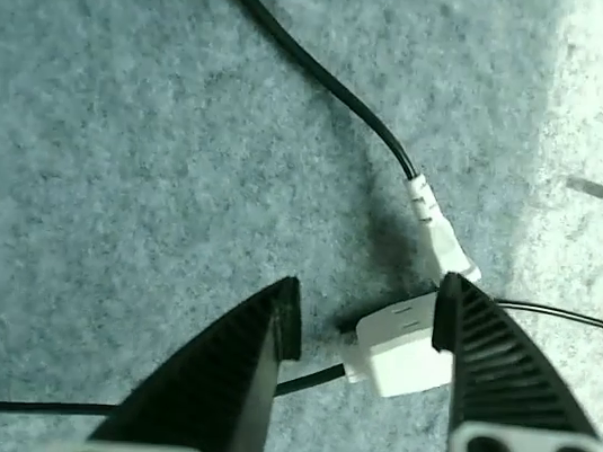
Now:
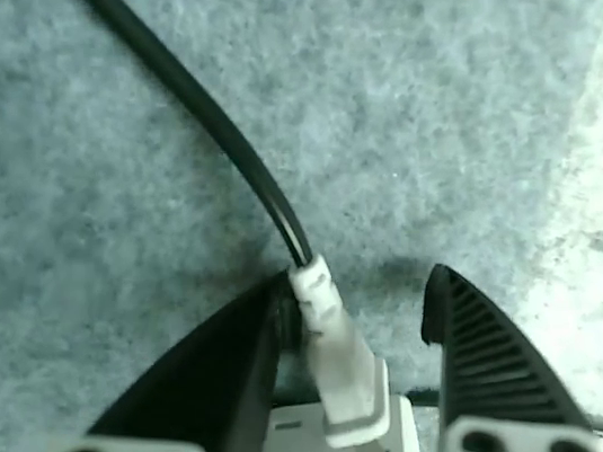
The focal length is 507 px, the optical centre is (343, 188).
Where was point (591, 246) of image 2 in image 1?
[566, 184]
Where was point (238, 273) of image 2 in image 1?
[353, 209]
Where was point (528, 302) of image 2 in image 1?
[533, 227]
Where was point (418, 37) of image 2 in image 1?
[464, 53]
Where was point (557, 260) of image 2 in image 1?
[548, 195]
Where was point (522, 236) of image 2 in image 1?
[526, 179]
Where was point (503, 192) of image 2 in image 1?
[514, 148]
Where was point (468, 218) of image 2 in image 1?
[495, 166]
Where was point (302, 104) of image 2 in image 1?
[398, 93]
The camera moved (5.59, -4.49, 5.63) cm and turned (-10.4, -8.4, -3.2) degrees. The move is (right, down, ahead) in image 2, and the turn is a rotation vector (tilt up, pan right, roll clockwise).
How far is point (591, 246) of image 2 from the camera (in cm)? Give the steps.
In image 1: (566, 184)
Lens distortion: small
Without the rotation = (566, 184) rotated by (10.4, 8.4, 3.2) degrees = (669, 103)
Parallax in y = 103 - 246 = -143 px
Pixels from centre = 103 - 188 = -85 px
Depth = (focal length * move down - pixels from centre * move ahead) / parallax = (507 * (-4.49) - (-85) * 5.63) / (-143) = (-2276.43 - (-478.55)) / (-143) = -1797.88 / (-143) = 12.6 cm
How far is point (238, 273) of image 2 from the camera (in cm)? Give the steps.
In image 1: (353, 209)
Lens distortion: small
Without the rotation = (353, 209) rotated by (10.4, 8.4, 3.2) degrees = (430, 119)
Parallax in x = 430 - 238 = 192 px
Pixels from centre = 430 - 343 = 87 px
Depth = (focal length * move right - pixels from centre * move ahead) / parallax = (507 * 5.59 - 87 * 5.63) / 192 = (2834.13 - 489.81) / 192 = 2344.32 / 192 = 12.2 cm
